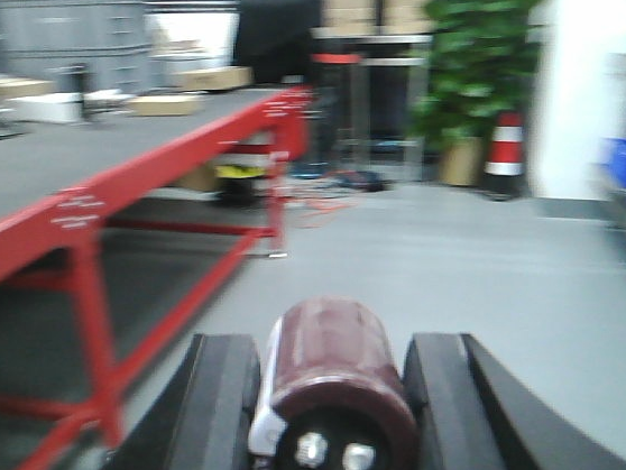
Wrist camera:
Estimate the distance from the camera to the surface at x=330, y=388. I need it in cm.
Answer: 9.3
Find the distance between the surface at x=245, y=341 and the camera. I need it in cm.
Answer: 11.3
From the camera, how far is the surface at x=12, y=334, in cm?
Answer: 202.6
what's the gap in depth from the surface at x=431, y=384 to the surface at x=288, y=258
I need it in cm.
Answer: 253.1
Can you tell how far the surface at x=303, y=424 is from the camera, in cm?
Answer: 9.2
